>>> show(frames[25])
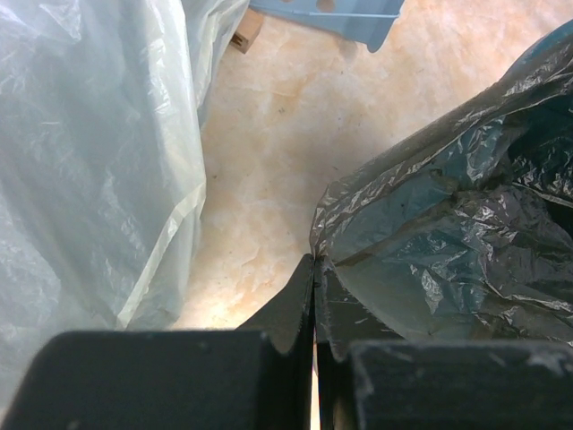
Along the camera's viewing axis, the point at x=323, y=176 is 422 mm out.
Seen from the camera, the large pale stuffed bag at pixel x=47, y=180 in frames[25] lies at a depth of 195 mm.
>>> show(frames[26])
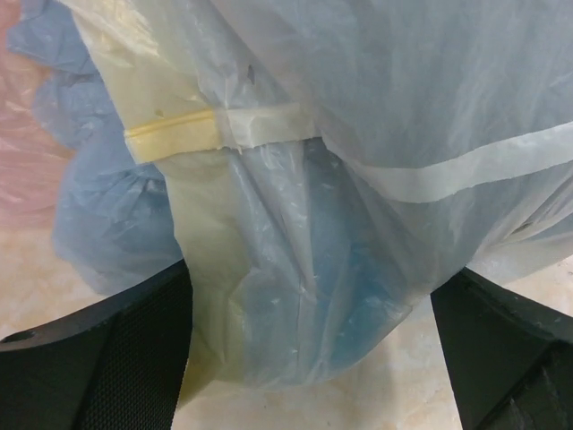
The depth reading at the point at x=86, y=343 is 77 mm.
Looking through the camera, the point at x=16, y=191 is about 194 mm away.
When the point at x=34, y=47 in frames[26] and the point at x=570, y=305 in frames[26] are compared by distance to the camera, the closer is the point at x=570, y=305 in frames[26].
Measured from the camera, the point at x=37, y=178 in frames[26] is 196 mm away.
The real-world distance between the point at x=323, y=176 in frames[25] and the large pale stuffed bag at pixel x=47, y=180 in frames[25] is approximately 277 mm.
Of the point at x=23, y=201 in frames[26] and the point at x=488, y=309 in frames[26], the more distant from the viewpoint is the point at x=23, y=201 in frames[26].
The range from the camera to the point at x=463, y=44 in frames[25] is 485 mm.
